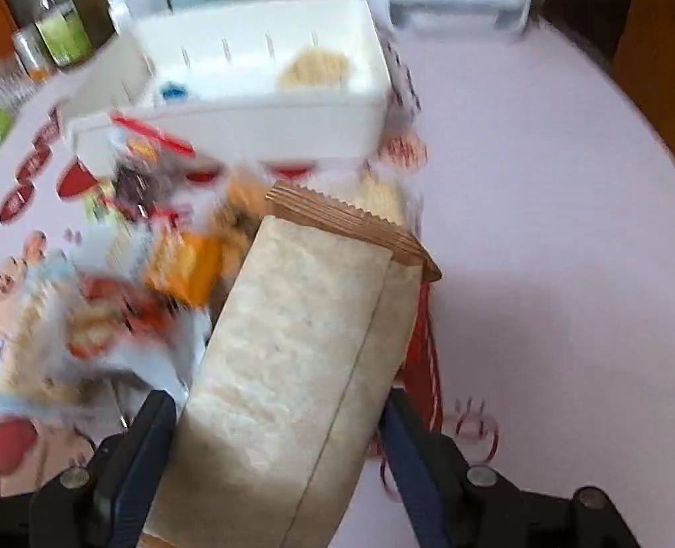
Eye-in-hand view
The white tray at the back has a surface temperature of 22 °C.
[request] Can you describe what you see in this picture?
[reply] A gripper holds a beige wrapped packet with a brown crimped end above a pale table, with assorted small packaged items and a white tray behind it.
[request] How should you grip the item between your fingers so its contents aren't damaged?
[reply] Gently, without squeezing hard.
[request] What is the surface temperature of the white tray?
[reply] 22 °C
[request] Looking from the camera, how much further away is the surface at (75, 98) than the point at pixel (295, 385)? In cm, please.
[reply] 21.5
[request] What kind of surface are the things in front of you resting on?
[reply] They are on a pale pinkish tabletop or table cover with red printed designs.
